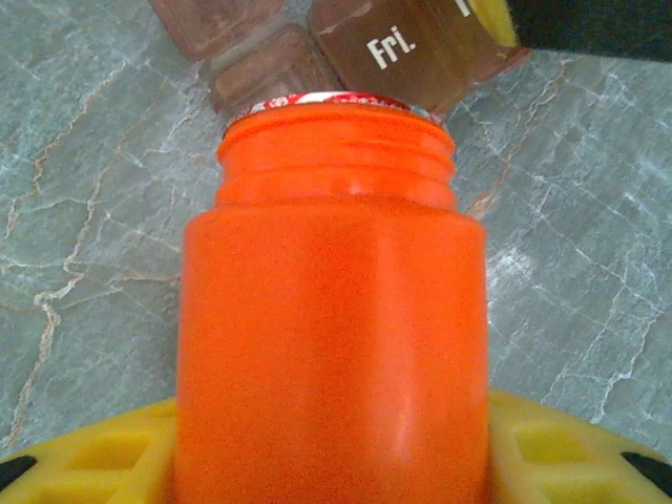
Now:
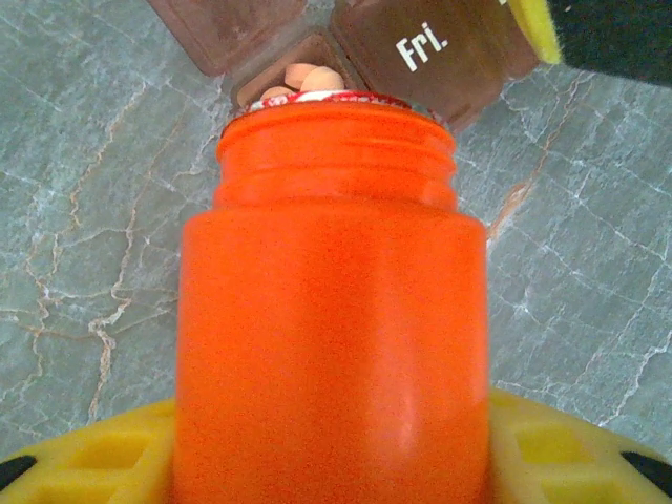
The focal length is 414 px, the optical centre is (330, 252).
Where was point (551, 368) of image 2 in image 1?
[515, 385]
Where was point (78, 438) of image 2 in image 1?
on the gripper
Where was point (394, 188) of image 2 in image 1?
moved
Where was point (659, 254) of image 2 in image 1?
[619, 276]
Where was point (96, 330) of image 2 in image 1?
[41, 303]
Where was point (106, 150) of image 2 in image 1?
[78, 121]
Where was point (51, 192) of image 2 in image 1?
[16, 156]
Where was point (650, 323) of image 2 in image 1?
[613, 347]
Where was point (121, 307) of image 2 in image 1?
[72, 281]
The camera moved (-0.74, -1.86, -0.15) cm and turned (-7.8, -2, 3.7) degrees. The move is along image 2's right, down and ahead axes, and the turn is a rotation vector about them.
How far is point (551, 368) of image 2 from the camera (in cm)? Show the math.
Same point in image 1: (515, 385)
Lens distortion: small
Corrected for the turn = (515, 385) rotated by (7.8, 2, -3.7) degrees = (533, 314)
Shift in y = 314 − 368 = -54 px
Pixels from centre = 314 − 252 = 62 px
Depth = (focal length × move down − pixels from centre × move ahead) ÷ shift = (414 × (-1.86) − 62 × (-0.15)) ÷ (-54) = (-770.04 − (-9.3)) ÷ (-54) = -760.74 ÷ (-54) = 14.1 cm
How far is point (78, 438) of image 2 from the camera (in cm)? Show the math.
Same point in image 1: it moves with the camera, so can't triangulate
Depth by eye ≈ 6.7 cm
